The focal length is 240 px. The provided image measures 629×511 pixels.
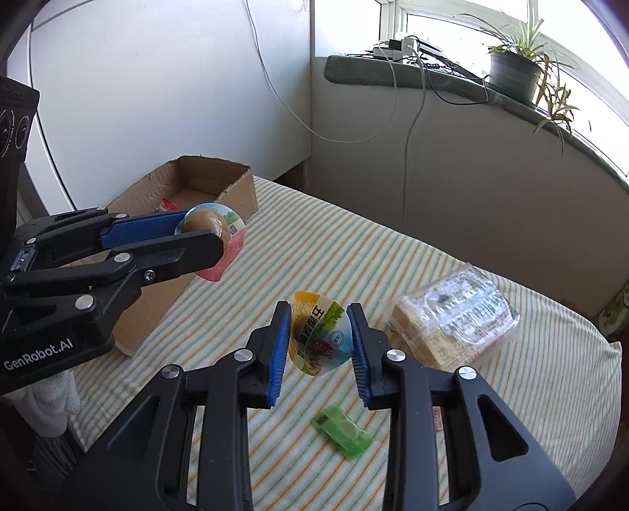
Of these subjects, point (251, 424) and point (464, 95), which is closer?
point (251, 424)

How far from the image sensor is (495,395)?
0.165ft

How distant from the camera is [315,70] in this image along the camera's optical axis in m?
0.52

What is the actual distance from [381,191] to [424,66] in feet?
1.19

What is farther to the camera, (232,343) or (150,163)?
(150,163)

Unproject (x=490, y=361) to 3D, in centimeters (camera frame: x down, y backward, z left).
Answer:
(10.8, -16.8, -16.6)

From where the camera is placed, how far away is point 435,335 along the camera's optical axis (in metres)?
0.16

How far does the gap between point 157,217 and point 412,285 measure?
9.08 inches

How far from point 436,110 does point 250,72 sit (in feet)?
1.33

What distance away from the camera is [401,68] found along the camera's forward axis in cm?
40.4

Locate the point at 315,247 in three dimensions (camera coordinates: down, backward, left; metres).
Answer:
(-0.001, -0.272, 0.000)

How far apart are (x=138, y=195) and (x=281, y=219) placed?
22.3 centimetres

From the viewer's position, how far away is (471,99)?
1.178 feet

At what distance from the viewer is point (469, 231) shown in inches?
21.56

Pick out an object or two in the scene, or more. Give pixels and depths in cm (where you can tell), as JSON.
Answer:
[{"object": "box", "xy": [220, 185]}, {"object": "small green packet", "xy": [342, 432], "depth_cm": 13.9}]

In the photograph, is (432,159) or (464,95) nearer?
(464,95)

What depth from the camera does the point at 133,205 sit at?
0.907ft

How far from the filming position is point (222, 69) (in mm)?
333
